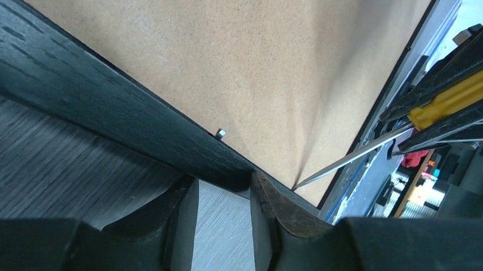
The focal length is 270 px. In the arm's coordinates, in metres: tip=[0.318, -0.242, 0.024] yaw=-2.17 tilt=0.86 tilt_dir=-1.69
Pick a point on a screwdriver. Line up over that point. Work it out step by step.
Screwdriver: pixel (475, 88)
Where the gripper would land: (221, 173)
Gap right in the image ≈ 0.116 m
Gap up in the image ≈ 0.041 m
Image right, in the arm's axes = (cos(yaw), sin(yaw)) = (cos(-2.17), sin(-2.17)) = (-0.564, -0.826)
Image up, in the arm's axes = (-sin(yaw), cos(yaw)) = (0.826, -0.564)
Move = gap right × image right + gap up × image up = 0.116 × (-0.564, -0.826) + 0.041 × (0.826, -0.564) = (-0.032, -0.119) m
Target = tip + move = (0.318, -0.242) + (-0.032, -0.119) = (0.286, -0.361) m
Distance to move = √((-0.032)² + (-0.119)²) = 0.123 m
Lined up to begin with (within 0.02 m)? 0.123 ≥ 0.02, so no
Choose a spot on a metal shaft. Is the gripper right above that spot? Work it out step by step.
Metal shaft: pixel (387, 135)
Where the gripper would land: (221, 173)
Gap right in the image ≈ 0.101 m
Gap up in the image ≈ 0.004 m
Image right, in the arm's axes = (cos(yaw), sin(yaw)) = (cos(-2.17), sin(-2.17)) = (-0.564, -0.826)
Image up, in the arm's axes = (-sin(yaw), cos(yaw)) = (0.826, -0.564)
Move = gap right × image right + gap up × image up = 0.101 × (-0.564, -0.826) + 0.004 × (0.826, -0.564) = (-0.054, -0.086) m
Target = tip + move = (0.318, -0.242) + (-0.054, -0.086) = (0.264, -0.328) m
Distance to move = √((-0.054)² + (-0.086)²) = 0.102 m
Lined up (within 0.02 m)? 0.102 ≥ 0.02, so no
